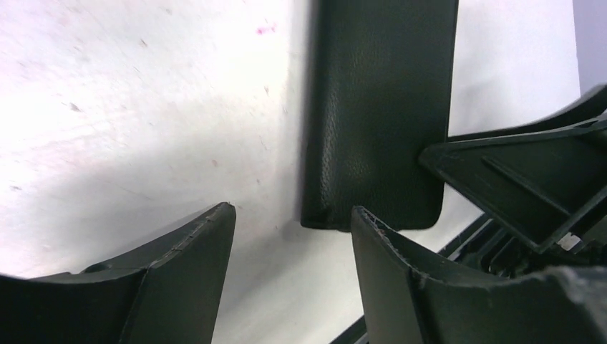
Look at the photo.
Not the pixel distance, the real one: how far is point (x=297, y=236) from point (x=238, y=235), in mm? I get 37 mm.
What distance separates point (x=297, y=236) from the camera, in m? Roughly 0.185 m.
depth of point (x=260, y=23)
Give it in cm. It's about 16.8 cm away.
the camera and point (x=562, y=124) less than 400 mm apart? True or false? true
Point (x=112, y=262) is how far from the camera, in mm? That's 79 mm.
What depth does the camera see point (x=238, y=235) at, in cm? Roughly 16.4 cm from the viewpoint.
